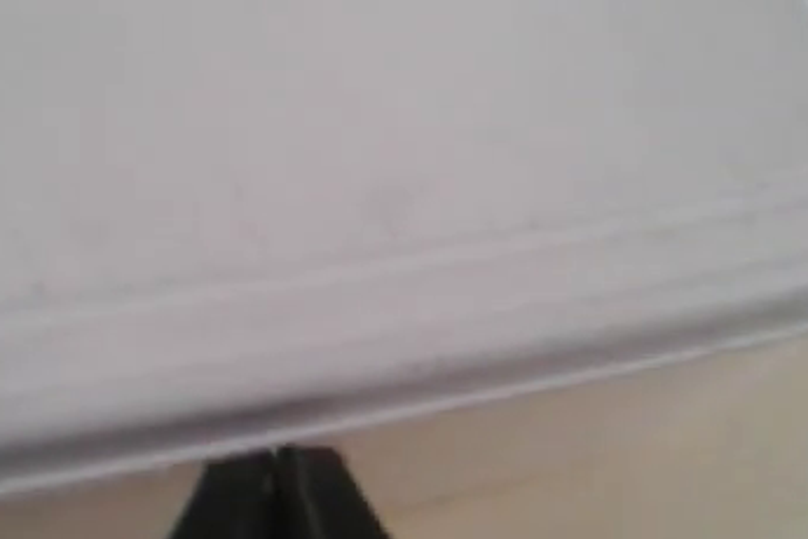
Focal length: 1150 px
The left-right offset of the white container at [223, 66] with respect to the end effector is 0.6 cm to the left.
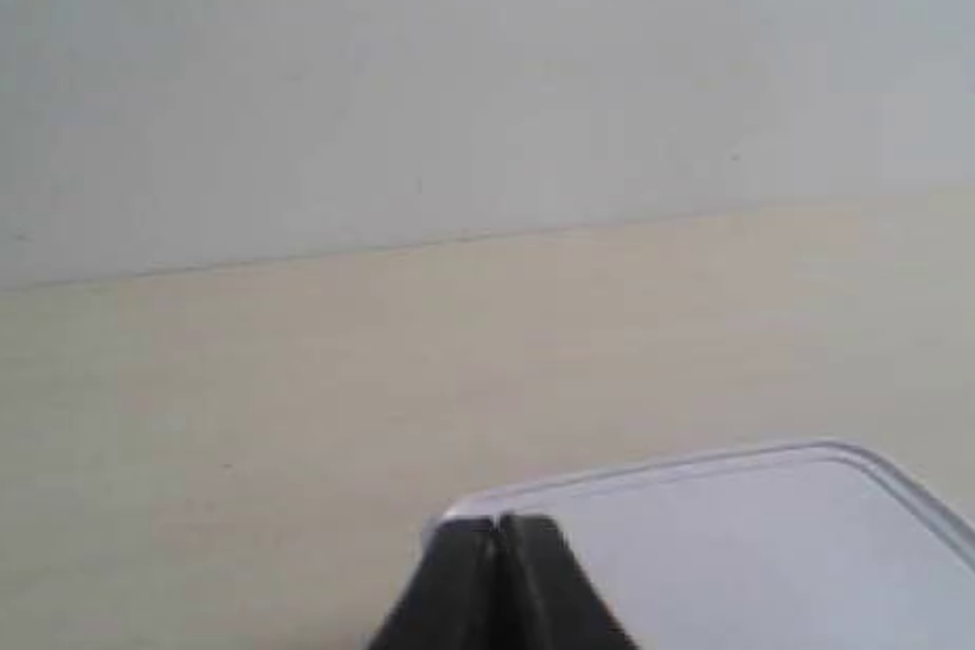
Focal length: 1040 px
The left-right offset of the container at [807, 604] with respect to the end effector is 9.6 cm to the right.
